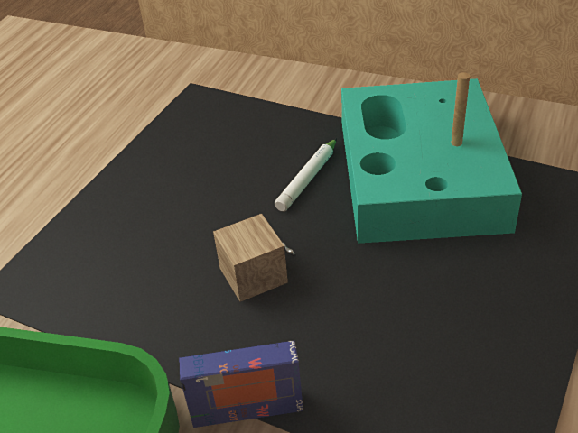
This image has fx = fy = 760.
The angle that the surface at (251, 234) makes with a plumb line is 90°.
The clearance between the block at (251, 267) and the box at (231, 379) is 73mm.
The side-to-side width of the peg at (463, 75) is 8mm.
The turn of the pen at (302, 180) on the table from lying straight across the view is 60°.
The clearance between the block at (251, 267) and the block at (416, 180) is 58mm.
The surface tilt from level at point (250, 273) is 90°.
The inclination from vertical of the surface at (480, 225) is 0°.
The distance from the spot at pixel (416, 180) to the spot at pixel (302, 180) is 90mm.
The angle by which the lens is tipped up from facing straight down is 47°.
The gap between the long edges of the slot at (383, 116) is 30mm.
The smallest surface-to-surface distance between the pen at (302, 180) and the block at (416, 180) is 6mm.
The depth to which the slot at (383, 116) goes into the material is 30mm.
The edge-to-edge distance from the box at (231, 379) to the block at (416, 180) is 124mm.
